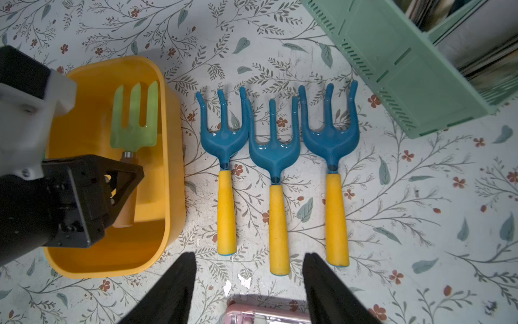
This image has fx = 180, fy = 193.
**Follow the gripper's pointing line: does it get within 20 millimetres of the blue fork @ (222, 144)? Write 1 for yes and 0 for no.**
0

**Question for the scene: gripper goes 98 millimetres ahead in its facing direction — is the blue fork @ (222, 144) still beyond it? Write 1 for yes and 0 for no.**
1

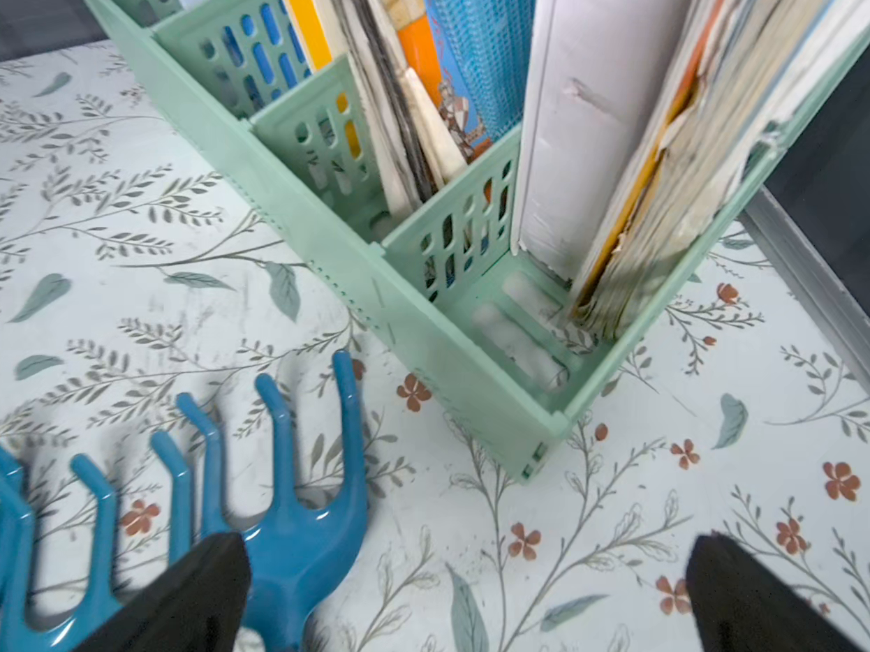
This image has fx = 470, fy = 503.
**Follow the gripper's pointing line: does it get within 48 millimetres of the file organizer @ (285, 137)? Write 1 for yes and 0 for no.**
0

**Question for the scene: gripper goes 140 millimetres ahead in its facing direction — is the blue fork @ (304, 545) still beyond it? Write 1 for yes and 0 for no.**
0

